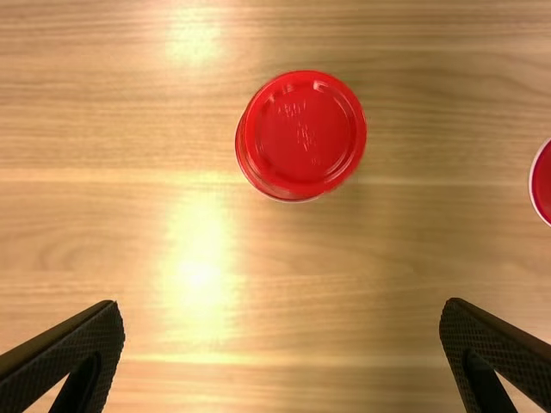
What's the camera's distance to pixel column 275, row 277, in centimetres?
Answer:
about 29.2 centimetres
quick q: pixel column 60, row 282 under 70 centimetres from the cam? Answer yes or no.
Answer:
yes
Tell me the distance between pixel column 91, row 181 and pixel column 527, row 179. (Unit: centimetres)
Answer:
about 36.6 centimetres
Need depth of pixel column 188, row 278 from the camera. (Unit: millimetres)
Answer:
about 291 millimetres
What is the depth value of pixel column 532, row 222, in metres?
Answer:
about 0.287 metres
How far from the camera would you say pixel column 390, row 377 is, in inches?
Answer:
about 12.1 inches
